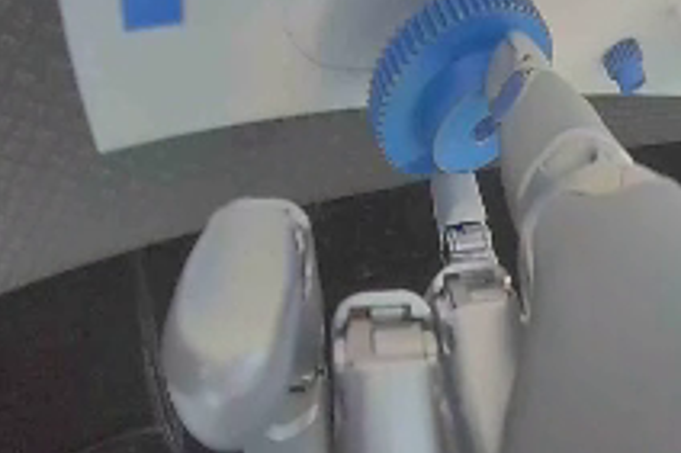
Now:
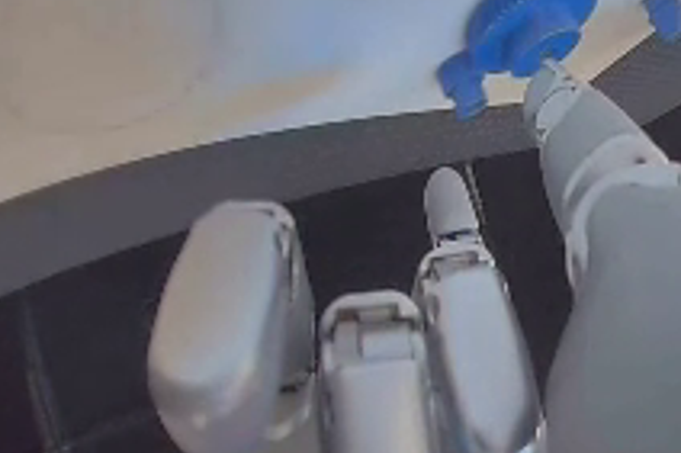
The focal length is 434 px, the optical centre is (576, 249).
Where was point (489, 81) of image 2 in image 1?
[647, 68]
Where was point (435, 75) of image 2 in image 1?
[603, 57]
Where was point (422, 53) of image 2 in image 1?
[599, 37]
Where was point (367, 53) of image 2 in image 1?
[563, 32]
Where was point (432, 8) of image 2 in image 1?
out of view
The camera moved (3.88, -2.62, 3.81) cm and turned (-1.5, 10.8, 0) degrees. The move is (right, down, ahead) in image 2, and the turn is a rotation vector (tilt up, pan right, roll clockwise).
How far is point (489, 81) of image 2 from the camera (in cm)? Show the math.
Same point in image 1: (647, 68)
Lens distortion: too large to triangulate
Depth by eye: about 24.3 cm
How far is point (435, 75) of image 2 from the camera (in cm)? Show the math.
Same point in image 1: (603, 57)
Lens distortion: too large to triangulate
Depth by eye: about 20.0 cm
